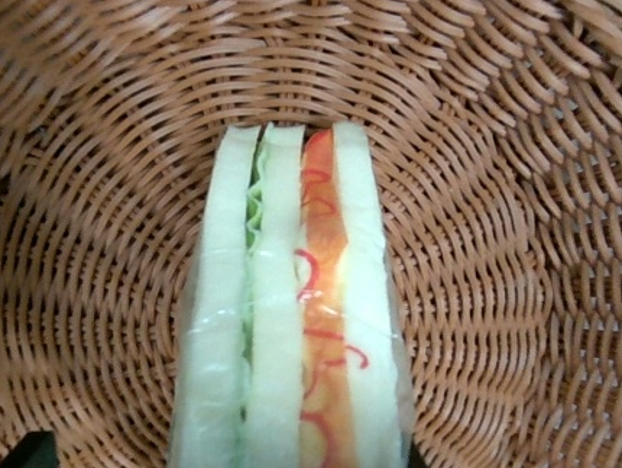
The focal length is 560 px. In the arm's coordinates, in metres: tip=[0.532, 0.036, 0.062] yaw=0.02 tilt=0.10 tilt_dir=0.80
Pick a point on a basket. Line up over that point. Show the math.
Basket: pixel (16, 225)
Going straight down, the gripper lands at: (224, 441)
Gap right in the image: about -0.073 m
Gap up in the image: about 0.062 m
Image right, in the arm's axes = (cos(yaw), sin(yaw)) = (cos(0.02), sin(0.02)) = (1.000, 0.020)
Image up, in the arm's axes = (-sin(yaw), cos(yaw)) = (-0.020, 1.000)
Move = gap right * image right + gap up * image up = -0.073 * (1.000, 0.020) + 0.062 * (-0.020, 1.000) = (-0.074, 0.061) m
New position = tip + move = (0.532, 0.036) + (-0.074, 0.061) = (0.458, 0.097) m
Length of the move = sqrt((-0.074)^2 + 0.061^2) = 0.096 m
Lined up already (within 0.02 m)? 0.096 >= 0.02, so no
